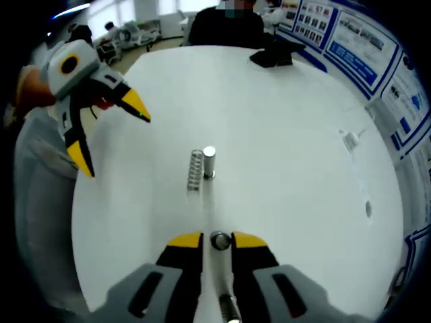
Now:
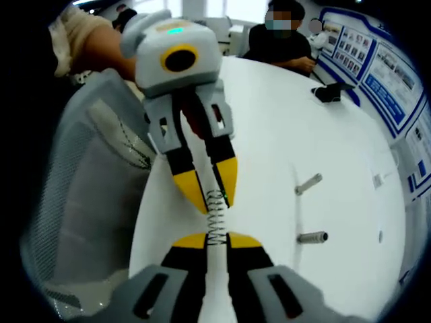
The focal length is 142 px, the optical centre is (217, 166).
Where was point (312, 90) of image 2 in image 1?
[251, 57]
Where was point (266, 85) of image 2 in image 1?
[190, 65]
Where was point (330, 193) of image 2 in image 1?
[268, 170]
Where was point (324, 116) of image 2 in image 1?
[264, 80]
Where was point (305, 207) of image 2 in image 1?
[221, 196]
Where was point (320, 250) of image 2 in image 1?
hidden
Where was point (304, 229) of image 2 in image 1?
[223, 226]
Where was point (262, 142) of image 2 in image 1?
[165, 128]
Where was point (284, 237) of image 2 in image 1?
hidden
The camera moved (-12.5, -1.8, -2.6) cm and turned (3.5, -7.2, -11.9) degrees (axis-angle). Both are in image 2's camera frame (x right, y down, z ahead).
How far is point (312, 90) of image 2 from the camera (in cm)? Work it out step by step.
Same point in image 1: (251, 57)
Lens distortion: too large to triangulate
Depth by eye ≈ 38.0 cm
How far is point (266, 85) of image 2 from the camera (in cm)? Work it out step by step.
Same point in image 1: (190, 65)
Lens distortion: too large to triangulate
Depth by eye ≈ 36.1 cm
